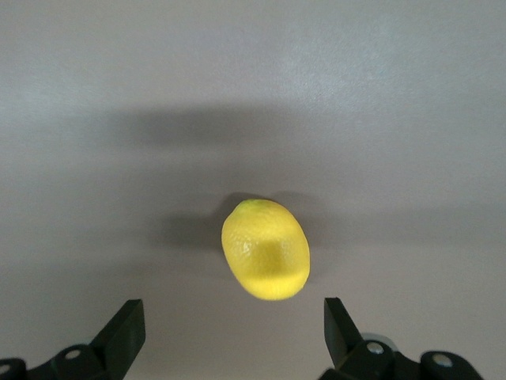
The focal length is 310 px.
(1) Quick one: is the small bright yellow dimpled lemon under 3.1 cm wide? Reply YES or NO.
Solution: NO
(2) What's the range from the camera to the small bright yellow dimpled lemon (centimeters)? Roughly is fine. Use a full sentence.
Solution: The distance from the camera to the small bright yellow dimpled lemon comes out to 22 cm.
